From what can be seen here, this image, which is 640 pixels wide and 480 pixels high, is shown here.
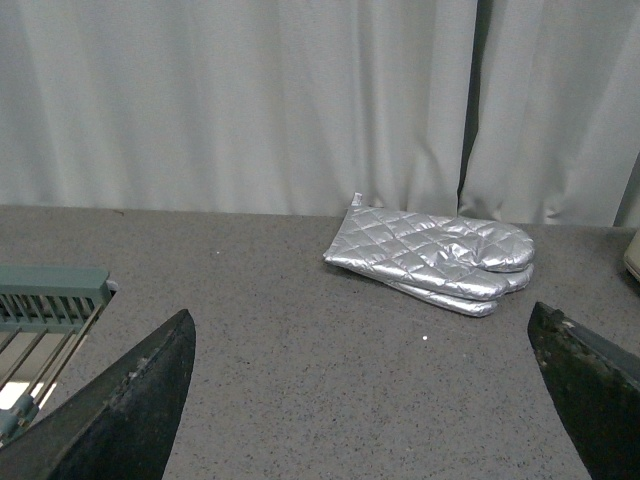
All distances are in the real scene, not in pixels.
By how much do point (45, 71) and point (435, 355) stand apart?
0.629 m

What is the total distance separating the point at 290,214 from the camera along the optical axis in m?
0.655

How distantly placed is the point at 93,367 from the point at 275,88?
40.7cm

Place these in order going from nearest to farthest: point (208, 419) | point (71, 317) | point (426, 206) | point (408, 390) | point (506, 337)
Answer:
point (208, 419)
point (408, 390)
point (506, 337)
point (71, 317)
point (426, 206)

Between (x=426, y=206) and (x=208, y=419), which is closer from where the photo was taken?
(x=208, y=419)

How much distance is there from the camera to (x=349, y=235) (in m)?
0.540

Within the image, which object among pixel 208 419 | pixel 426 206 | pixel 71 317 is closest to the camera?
pixel 208 419

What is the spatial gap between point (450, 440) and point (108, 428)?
34.5 cm

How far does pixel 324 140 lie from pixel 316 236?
0.465ft

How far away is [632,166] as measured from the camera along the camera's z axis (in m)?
0.595

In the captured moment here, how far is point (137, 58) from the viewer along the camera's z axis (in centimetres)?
53.5

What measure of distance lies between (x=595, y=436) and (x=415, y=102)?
0.536 m

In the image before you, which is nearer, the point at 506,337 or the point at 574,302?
the point at 506,337

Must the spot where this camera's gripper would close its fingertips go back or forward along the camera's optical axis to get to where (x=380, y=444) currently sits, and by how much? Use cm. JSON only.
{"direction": "forward", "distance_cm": 23.7}

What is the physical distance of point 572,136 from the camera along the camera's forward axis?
0.579 meters

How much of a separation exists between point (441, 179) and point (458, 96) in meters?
0.123

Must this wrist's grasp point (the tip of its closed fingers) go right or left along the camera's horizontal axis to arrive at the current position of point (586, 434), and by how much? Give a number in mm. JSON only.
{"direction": "right", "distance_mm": 44}

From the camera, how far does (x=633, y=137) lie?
56.9cm

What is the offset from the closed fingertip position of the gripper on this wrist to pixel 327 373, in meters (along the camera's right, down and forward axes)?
(-0.003, 0.109, 0.296)

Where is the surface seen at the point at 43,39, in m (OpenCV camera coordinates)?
(-0.366, -0.274, 0.524)

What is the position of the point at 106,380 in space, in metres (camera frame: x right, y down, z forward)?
(-0.039, 0.025, 0.072)

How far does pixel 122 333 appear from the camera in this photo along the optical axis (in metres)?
0.439

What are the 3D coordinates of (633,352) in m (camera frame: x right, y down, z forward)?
(0.346, 0.118, 0.437)

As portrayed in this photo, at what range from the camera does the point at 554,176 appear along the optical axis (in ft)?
2.029

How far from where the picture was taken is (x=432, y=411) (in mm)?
366

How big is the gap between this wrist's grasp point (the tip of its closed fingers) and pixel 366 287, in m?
0.413

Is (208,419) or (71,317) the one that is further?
(71,317)
